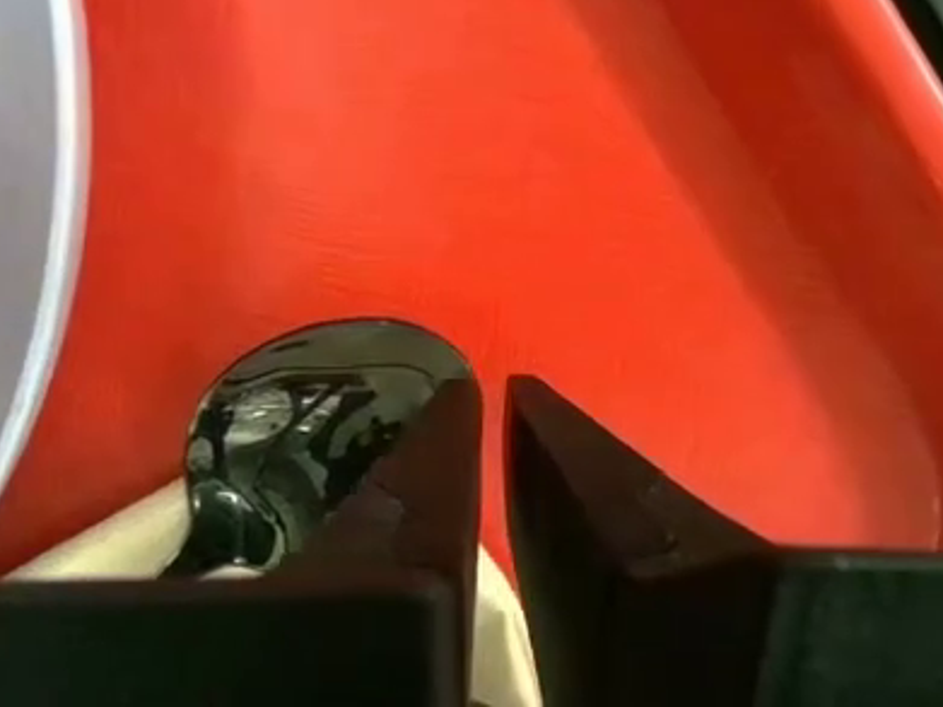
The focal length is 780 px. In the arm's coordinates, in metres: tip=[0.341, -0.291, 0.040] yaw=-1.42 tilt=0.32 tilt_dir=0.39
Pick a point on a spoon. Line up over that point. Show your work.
Spoon: pixel (307, 408)
Spot straight below the gripper: (479, 367)
Offset right in the image ≈ -0.028 m
Offset up in the image ≈ -0.004 m
Image right, in the arm's axes = (cos(yaw), sin(yaw)) = (cos(-1.42), sin(-1.42)) = (0.150, -0.989)
Image up, in the arm's axes = (-sin(yaw), cos(yaw)) = (0.989, 0.150)
Move = offset right * image right + offset up * image up = -0.028 * (0.150, -0.989) + (-0.004) * (0.989, 0.150) = (-0.008, 0.027) m
Target = tip + move = (0.341, -0.291) + (-0.008, 0.027) = (0.333, -0.264) m
Length of the move = sqrt((-0.008)^2 + 0.027^2) = 0.028 m
Lined up before moving (within 0.02 m)? 0.028 >= 0.02, so no
